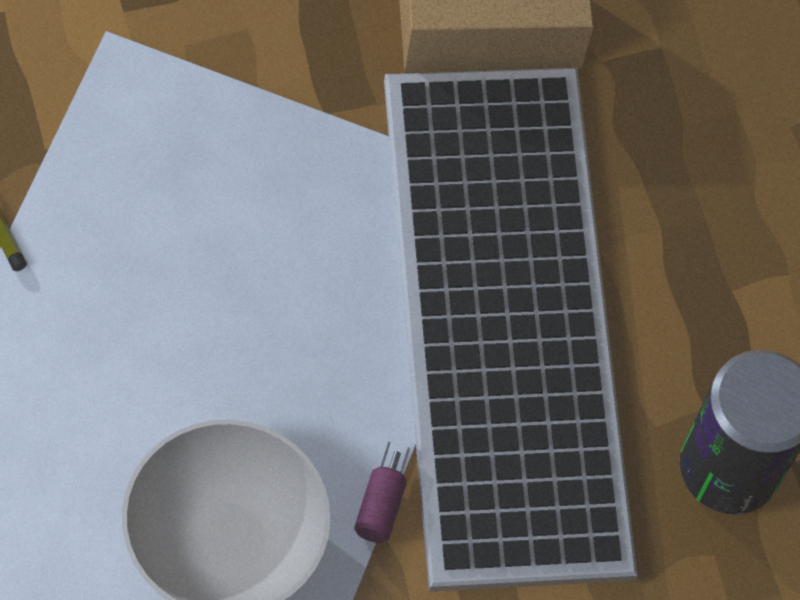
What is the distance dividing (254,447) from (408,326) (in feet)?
0.45

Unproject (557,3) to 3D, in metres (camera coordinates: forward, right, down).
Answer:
(1.867, 0.104, -0.196)

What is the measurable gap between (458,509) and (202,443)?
0.17 m

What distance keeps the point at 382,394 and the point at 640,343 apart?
17.3 cm

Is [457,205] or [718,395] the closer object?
[718,395]

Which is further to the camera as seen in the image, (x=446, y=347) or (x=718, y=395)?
(x=446, y=347)

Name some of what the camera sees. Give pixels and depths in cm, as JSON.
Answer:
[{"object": "keyboard", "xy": [507, 331], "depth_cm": 182.1}, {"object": "charger", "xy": [382, 500], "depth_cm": 175.1}]

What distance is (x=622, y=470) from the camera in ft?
5.87

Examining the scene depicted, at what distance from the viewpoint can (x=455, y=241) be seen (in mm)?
1840

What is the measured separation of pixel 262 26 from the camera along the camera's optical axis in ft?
6.27

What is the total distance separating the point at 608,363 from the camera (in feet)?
5.96

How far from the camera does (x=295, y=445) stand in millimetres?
1739

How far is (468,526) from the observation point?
176.6 centimetres

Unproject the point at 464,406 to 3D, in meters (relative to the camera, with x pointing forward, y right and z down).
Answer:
(1.795, 0.041, 0.068)

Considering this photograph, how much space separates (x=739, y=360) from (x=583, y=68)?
0.30 m

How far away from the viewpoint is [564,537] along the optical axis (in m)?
1.77

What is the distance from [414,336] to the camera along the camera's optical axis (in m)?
1.81
